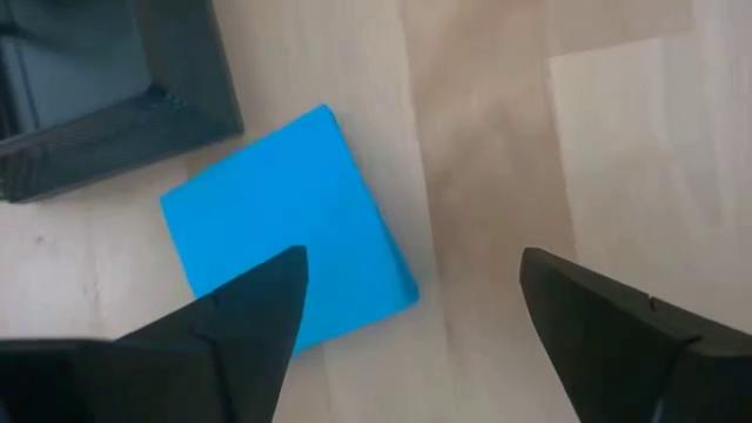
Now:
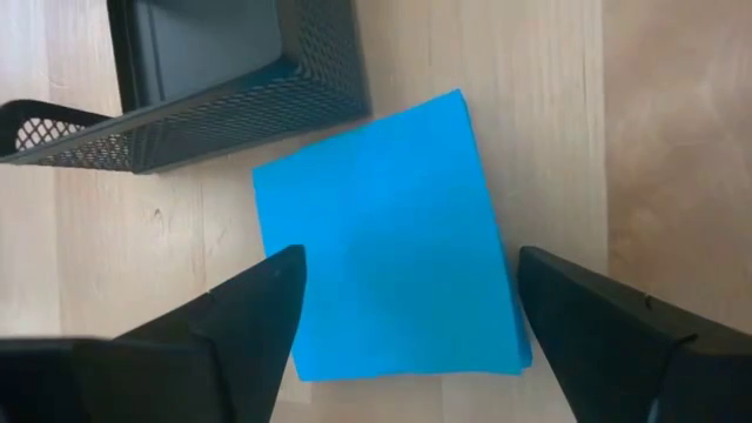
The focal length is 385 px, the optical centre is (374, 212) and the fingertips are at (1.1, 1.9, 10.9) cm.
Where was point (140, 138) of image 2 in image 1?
[18, 164]
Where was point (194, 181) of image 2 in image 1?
[81, 206]
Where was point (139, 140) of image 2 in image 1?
[17, 166]
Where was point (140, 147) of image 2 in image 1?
[19, 174]
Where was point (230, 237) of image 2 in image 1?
[123, 259]
